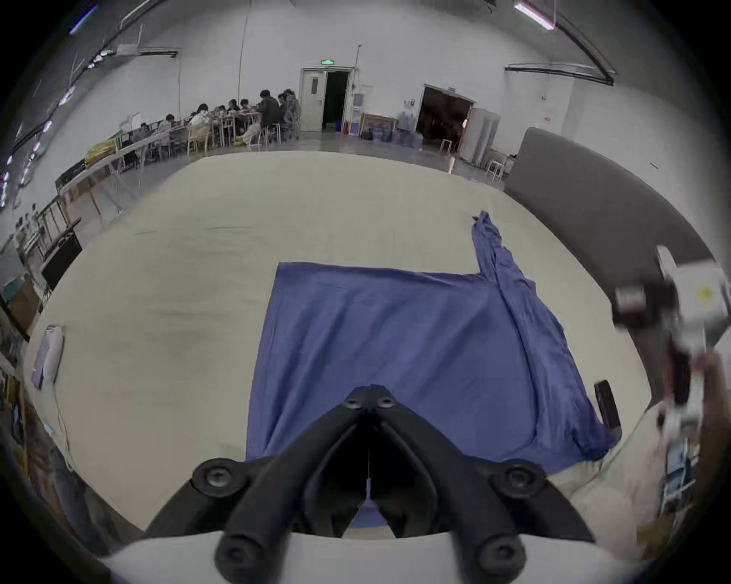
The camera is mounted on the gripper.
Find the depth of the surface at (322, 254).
Seen from the camera, the surface at (322, 254) lies at a depth of 0.37 m.
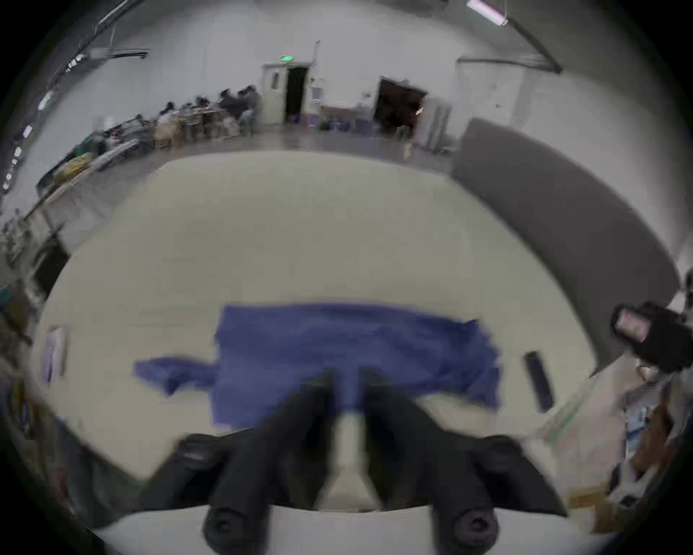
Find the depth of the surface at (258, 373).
Seen from the camera, the surface at (258, 373) lies at a depth of 0.26 m.
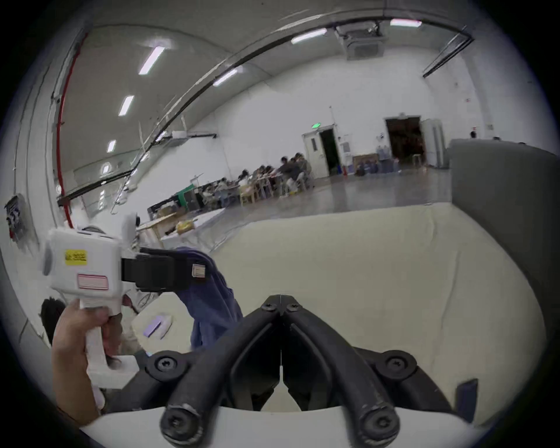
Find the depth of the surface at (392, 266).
Seen from the camera, the surface at (392, 266) lies at a depth of 0.61 m.
